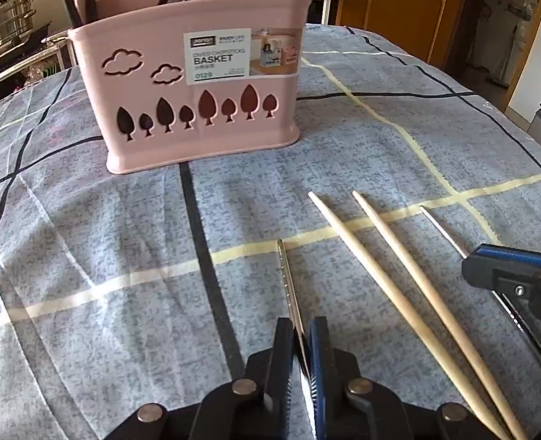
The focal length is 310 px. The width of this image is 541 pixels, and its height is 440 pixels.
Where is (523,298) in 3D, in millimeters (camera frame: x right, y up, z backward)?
(117, -34, -102)

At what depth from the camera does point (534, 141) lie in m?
0.258

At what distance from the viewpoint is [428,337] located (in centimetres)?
11.9

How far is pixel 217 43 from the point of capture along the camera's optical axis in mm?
155

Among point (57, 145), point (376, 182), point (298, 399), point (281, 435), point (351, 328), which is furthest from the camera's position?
point (57, 145)

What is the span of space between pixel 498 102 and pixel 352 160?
3251 millimetres

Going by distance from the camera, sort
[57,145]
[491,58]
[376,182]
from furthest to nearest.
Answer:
[491,58], [57,145], [376,182]

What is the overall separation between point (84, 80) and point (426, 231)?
0.229m

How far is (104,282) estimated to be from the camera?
13.9 centimetres

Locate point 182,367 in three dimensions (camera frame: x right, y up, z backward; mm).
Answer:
(-38, -60, -113)

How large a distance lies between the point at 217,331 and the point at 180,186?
0.319 feet

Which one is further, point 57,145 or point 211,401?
point 57,145

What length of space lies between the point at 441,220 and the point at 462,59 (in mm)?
3461

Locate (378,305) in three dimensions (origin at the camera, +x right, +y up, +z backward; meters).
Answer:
(0.051, -0.040, -0.133)

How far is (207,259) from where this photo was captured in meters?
0.149

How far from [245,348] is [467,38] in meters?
3.559

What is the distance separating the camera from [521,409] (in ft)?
0.289

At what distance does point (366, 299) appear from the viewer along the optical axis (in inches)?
5.33

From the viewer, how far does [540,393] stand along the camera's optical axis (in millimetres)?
91

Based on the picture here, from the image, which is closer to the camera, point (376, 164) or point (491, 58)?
point (376, 164)

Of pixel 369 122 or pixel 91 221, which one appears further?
pixel 369 122

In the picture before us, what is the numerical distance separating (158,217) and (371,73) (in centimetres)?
30.1

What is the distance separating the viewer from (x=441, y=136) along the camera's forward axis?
0.233m
